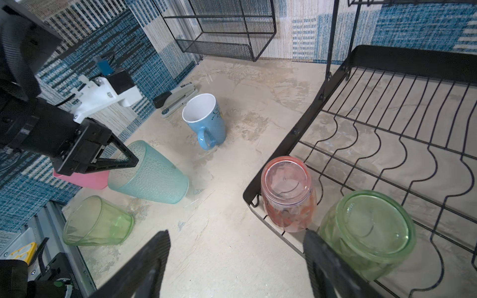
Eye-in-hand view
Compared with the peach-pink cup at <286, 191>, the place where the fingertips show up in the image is lower.
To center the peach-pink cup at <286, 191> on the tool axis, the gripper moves 6 cm to the right and 5 cm down.
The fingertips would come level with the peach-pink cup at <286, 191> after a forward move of 10 cm.
